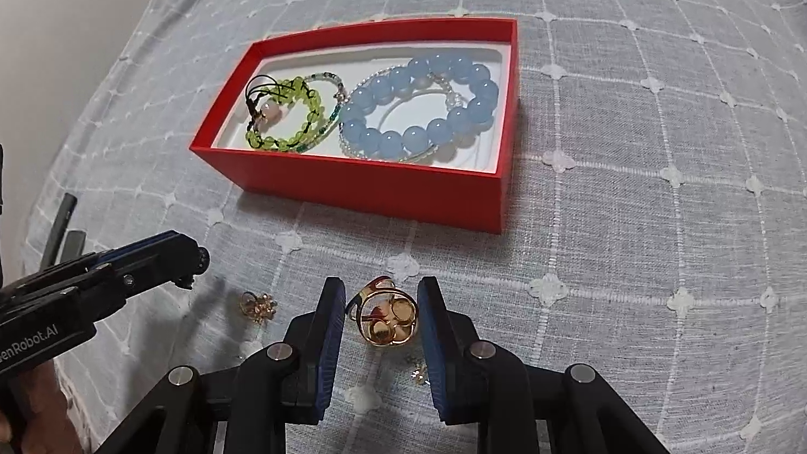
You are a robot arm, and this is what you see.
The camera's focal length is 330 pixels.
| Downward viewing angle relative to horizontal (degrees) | 64 |
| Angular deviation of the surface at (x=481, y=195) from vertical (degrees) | 1 |
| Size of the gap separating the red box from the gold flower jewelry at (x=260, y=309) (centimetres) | 6 |
